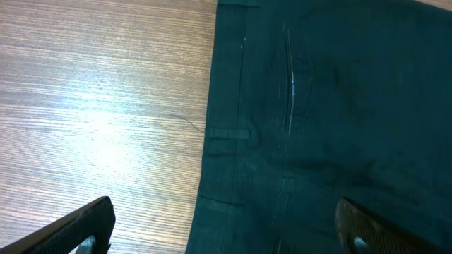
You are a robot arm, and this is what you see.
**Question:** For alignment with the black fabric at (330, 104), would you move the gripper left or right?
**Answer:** Right, that's it.

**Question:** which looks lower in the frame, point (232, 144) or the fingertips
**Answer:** In the frame, the fingertips appear lower than point (232, 144).

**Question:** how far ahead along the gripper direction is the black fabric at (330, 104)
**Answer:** 18.2 cm in the pointing direction.

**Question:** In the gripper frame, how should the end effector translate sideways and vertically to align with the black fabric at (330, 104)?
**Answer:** Move 12.2 cm to the right and 2.2 cm down.

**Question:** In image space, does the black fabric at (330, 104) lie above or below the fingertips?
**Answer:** The black fabric at (330, 104) appears above the fingertips in the camera image.

